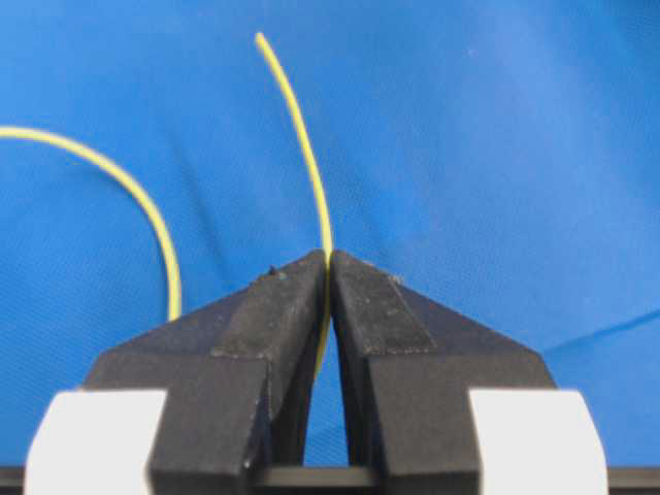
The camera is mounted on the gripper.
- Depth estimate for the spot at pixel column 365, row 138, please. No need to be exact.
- 24cm
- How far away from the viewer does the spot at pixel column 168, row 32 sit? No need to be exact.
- 24cm
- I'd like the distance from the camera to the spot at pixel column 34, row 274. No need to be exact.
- 21cm
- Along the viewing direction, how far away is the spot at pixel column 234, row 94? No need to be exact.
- 24cm
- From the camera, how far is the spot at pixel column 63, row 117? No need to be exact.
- 23cm
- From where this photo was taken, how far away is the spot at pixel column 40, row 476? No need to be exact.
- 6cm
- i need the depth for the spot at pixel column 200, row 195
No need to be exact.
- 23cm
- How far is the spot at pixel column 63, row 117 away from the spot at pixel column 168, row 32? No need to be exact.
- 5cm
